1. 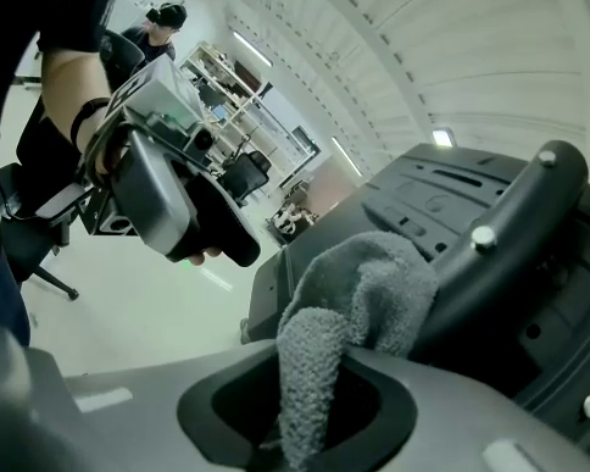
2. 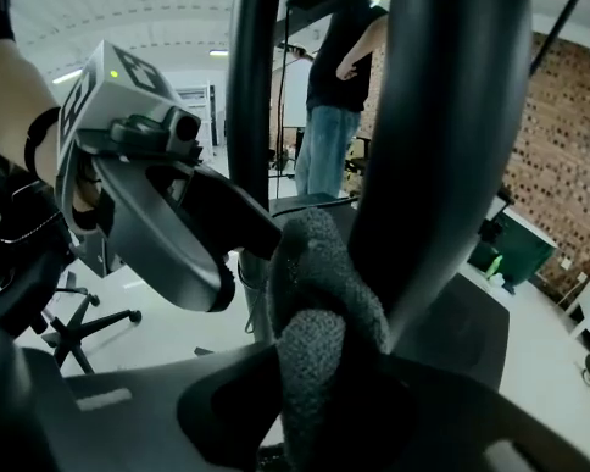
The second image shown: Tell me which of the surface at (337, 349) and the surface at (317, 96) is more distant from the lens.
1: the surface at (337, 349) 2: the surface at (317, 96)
2
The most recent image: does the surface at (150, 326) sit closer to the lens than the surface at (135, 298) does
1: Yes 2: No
1
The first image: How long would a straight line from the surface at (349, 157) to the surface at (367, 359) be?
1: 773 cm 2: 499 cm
2
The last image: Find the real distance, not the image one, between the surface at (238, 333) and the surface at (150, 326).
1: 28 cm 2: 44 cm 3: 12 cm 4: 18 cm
2
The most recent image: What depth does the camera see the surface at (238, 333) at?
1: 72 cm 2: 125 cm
1
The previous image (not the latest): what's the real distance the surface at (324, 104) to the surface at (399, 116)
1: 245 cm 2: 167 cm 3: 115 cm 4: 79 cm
1
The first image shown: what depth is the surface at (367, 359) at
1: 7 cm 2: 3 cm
1
